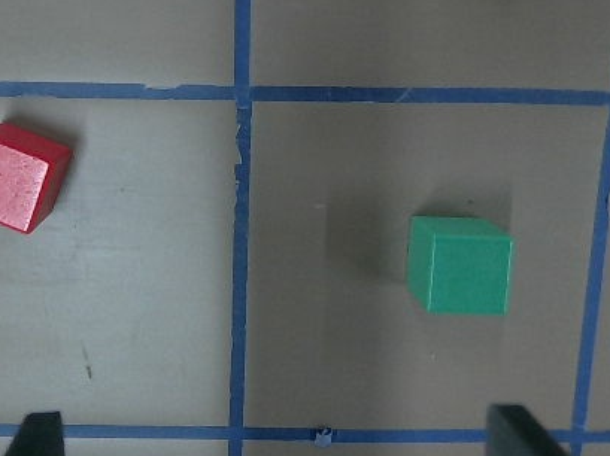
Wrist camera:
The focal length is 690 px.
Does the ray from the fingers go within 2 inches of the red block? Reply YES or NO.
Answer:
NO
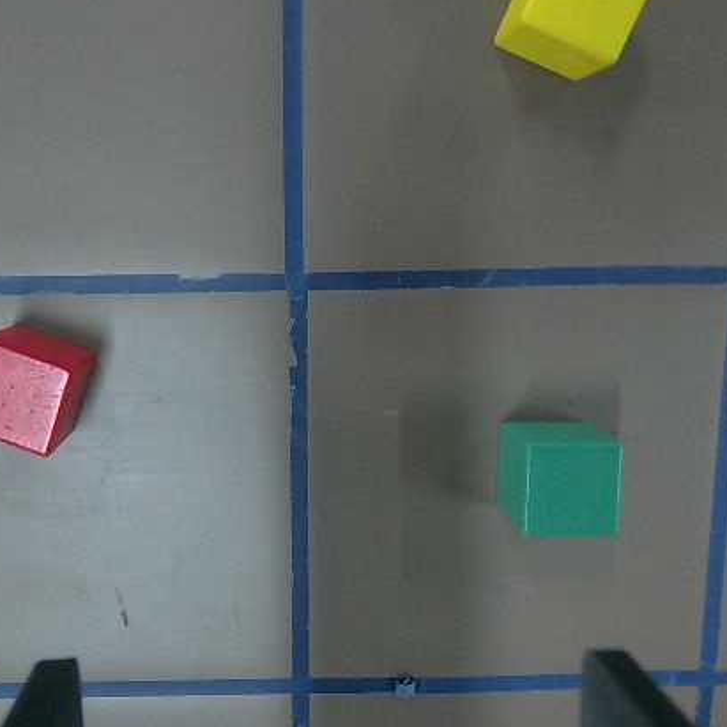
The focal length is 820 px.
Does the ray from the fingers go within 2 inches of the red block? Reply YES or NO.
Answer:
NO
